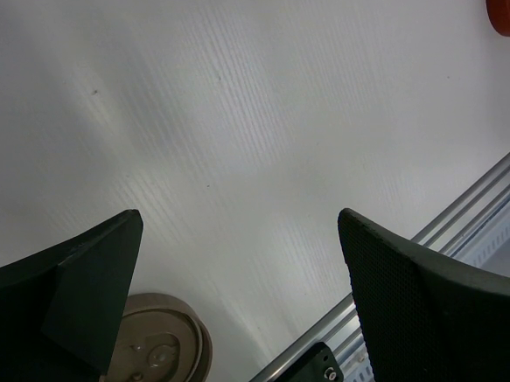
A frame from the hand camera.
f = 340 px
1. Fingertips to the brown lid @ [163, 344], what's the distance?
~18.0cm.
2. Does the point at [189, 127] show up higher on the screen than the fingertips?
Yes.
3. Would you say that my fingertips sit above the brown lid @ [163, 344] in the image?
Yes.
